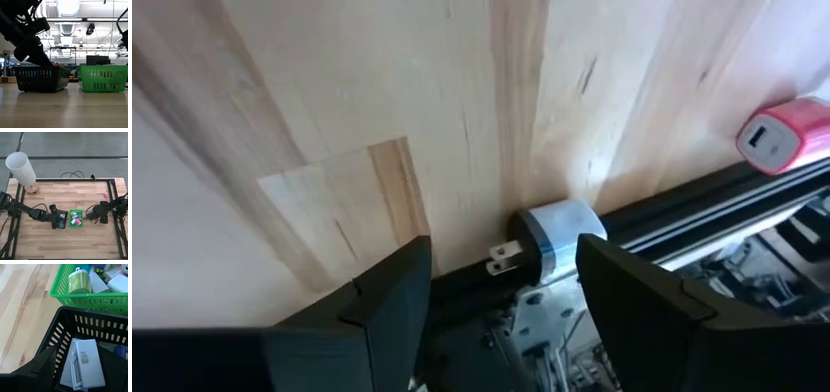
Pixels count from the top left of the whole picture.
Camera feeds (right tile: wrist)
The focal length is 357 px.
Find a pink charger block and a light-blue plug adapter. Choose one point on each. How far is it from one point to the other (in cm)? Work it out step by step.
Pink charger block: pixel (784, 135), depth ≈ 17.1 cm
Light-blue plug adapter: pixel (560, 239), depth ≈ 15.1 cm
Gap in the image plane ≈ 12.4 cm
Depth gap = 17.1 - 15.1 = 2.0 cm
Total distance = √(gap in the image plane² + depth gap²) = √(12.4² + 2.0²) = 12.6 cm
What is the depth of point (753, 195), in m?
0.22
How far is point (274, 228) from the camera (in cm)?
11.5
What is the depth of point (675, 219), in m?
0.20
